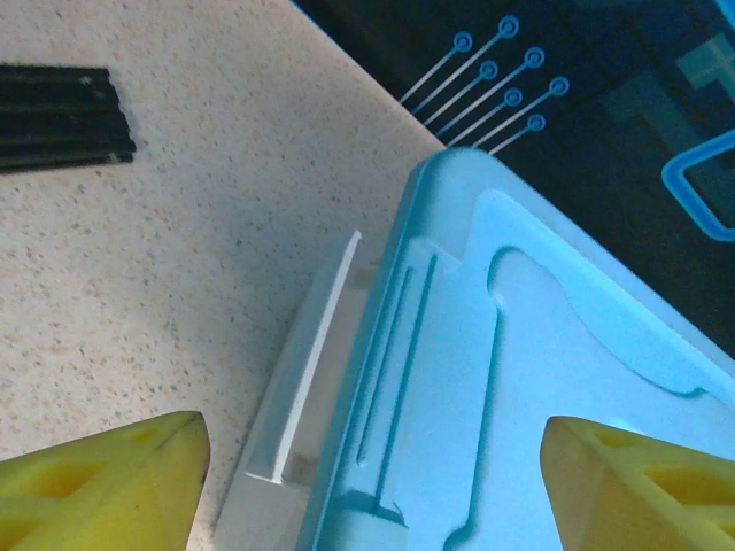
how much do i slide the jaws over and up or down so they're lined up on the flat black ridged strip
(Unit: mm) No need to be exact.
193 mm left, 37 mm up

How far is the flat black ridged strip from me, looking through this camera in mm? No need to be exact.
About 269 mm

